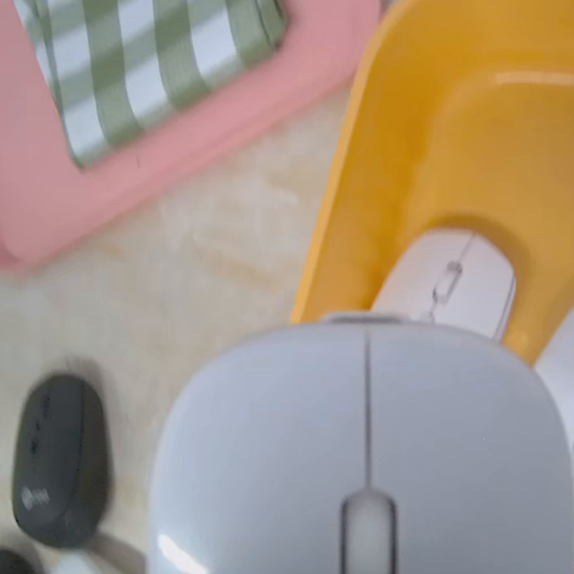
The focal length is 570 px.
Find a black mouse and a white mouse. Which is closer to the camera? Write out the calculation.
Black mouse: pixel (59, 472), depth ≈ 31.5 cm
White mouse: pixel (450, 281), depth ≈ 24.1 cm
Depths: 24.1 < 31.5
Closer to the camera: white mouse
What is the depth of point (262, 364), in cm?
7.3
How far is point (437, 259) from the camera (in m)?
0.24
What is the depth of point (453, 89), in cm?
25.6
